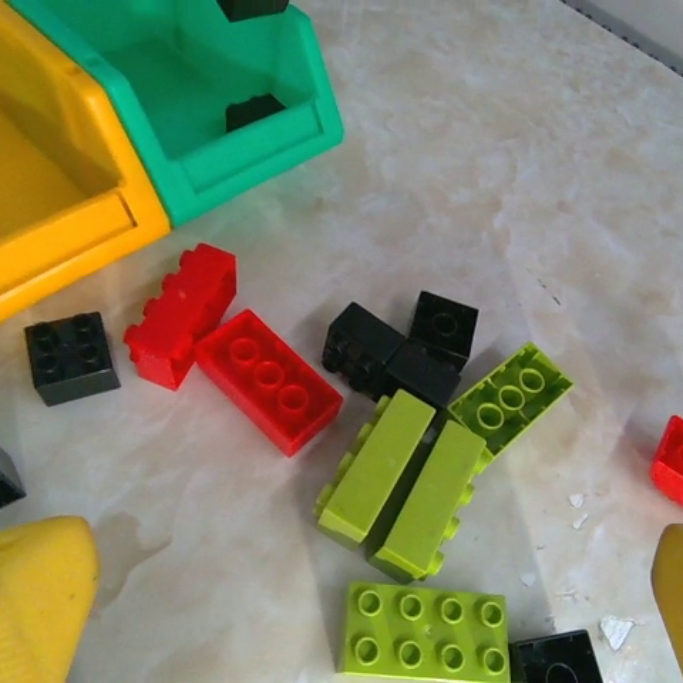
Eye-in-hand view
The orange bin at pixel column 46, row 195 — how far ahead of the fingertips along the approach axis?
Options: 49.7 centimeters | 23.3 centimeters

23.3 centimeters

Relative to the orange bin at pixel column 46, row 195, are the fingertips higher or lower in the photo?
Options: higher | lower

lower

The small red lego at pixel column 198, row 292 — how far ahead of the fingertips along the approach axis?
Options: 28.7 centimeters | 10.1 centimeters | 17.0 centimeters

17.0 centimeters

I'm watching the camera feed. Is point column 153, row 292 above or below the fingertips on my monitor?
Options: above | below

above

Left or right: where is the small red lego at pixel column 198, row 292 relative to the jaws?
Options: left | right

left

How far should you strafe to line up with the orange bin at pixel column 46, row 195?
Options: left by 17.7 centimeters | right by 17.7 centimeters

left by 17.7 centimeters

